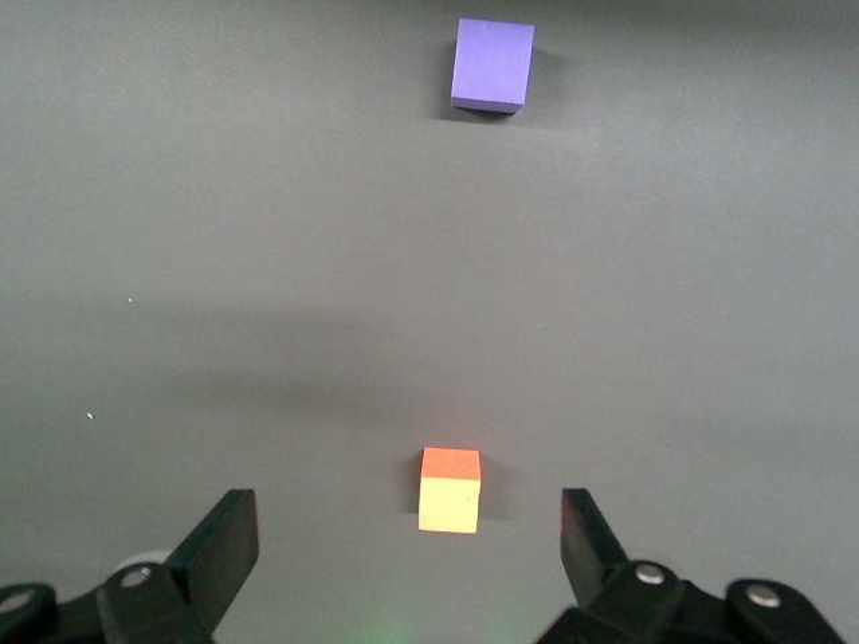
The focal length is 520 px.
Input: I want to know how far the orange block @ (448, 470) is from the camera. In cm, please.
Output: In camera coordinates, the orange block @ (448, 470) has a depth of 52.8 cm.
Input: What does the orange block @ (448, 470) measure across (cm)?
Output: The real width of the orange block @ (448, 470) is roughly 5.7 cm.
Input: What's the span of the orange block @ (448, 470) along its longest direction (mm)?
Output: Measured end to end, the orange block @ (448, 470) is approximately 82 mm.
